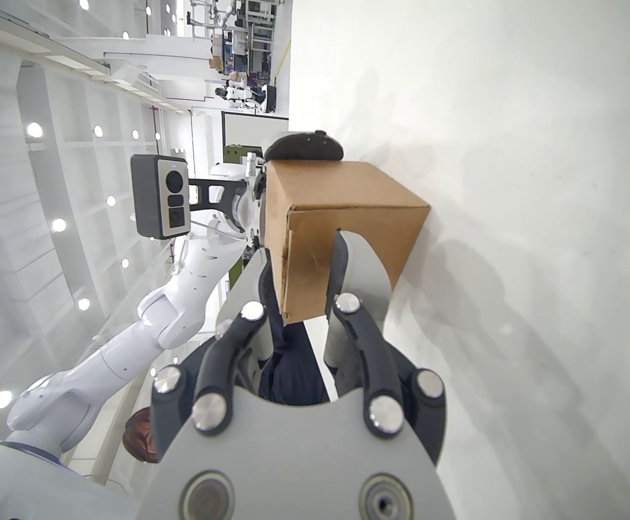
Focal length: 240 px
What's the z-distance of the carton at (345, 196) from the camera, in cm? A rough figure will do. 12 cm
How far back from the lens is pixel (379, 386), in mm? 60 mm
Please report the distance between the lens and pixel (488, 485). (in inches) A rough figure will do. 3 in
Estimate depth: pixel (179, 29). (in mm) 4859 mm
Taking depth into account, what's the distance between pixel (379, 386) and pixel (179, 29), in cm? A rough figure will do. 756 cm
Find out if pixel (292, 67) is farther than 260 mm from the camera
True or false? true
